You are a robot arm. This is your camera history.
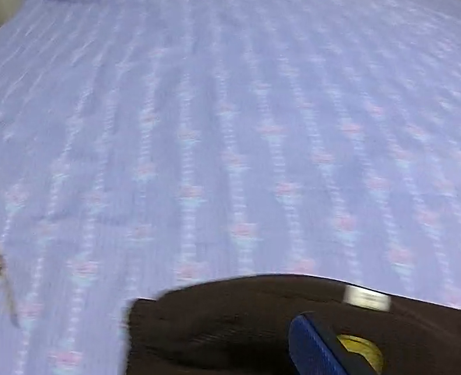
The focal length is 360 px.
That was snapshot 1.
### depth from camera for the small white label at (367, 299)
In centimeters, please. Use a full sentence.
The depth of the small white label at (367, 299) is 21.4 centimeters.

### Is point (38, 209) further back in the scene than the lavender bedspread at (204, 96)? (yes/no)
No.

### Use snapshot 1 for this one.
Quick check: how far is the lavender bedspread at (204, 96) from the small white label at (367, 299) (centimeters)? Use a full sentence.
The small white label at (367, 299) lies at a distance from the lavender bedspread at (204, 96) of about 34.8 centimeters.

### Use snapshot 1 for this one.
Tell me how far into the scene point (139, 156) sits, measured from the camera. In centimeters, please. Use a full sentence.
The distance between the lens and point (139, 156) is 40.5 centimeters.

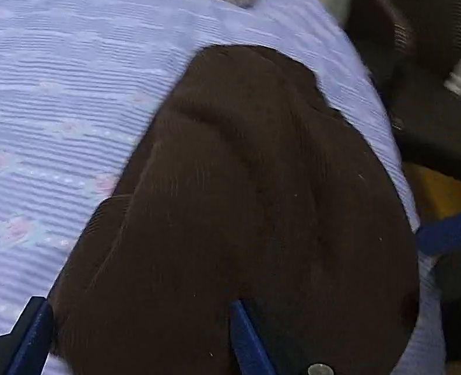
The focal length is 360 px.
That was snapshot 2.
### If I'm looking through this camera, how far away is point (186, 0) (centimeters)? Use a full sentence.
The image puts point (186, 0) at a depth of 48.6 centimeters.

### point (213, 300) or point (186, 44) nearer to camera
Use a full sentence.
Checking point (213, 300) against point (186, 44), the one with less depth is point (213, 300).

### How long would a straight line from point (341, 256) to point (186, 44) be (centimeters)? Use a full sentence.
As the crow flies, point (341, 256) to point (186, 44) is 32.4 centimeters.

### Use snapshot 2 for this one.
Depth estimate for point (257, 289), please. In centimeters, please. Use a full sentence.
Relative to the camera, point (257, 289) sits at a depth of 14.8 centimeters.

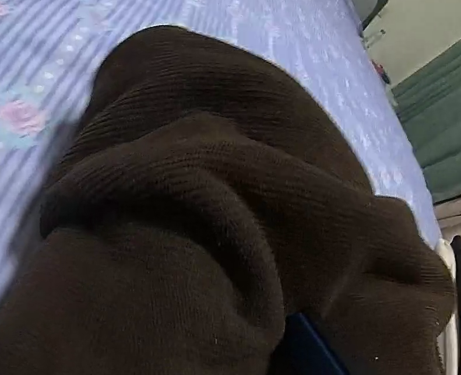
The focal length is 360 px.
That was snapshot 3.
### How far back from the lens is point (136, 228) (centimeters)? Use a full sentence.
Along the camera's viewing axis, point (136, 228) is 8.5 centimeters out.

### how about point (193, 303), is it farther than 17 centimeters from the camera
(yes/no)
No.

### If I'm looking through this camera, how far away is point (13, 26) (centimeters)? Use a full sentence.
Point (13, 26) has a depth from the camera of 14.4 centimeters.

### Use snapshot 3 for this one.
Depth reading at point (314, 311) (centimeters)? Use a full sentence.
The z-distance from the camera to point (314, 311) is 10.3 centimeters.

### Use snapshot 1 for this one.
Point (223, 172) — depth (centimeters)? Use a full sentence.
The range from the camera to point (223, 172) is 38.7 centimeters.

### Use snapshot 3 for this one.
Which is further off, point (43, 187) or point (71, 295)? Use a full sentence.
Of the pair point (43, 187) and point (71, 295), the one farther out is point (43, 187).

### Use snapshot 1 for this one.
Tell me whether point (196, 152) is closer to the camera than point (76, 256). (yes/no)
No.

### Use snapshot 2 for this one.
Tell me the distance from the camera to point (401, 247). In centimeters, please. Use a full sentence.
The distance from the camera to point (401, 247) is 17.6 centimeters.

